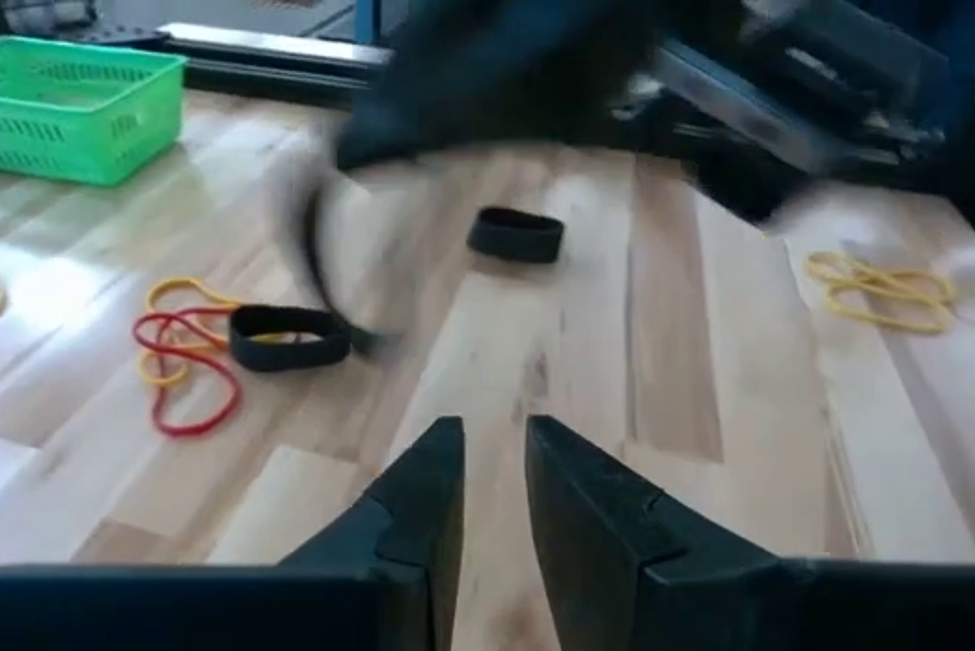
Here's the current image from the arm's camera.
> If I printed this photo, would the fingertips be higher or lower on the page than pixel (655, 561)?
higher
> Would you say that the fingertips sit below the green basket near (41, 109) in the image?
yes
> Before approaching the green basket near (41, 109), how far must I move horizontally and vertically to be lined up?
left: 25.3 centimeters and up: 6.4 centimeters
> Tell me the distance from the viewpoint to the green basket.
~35.8 centimeters
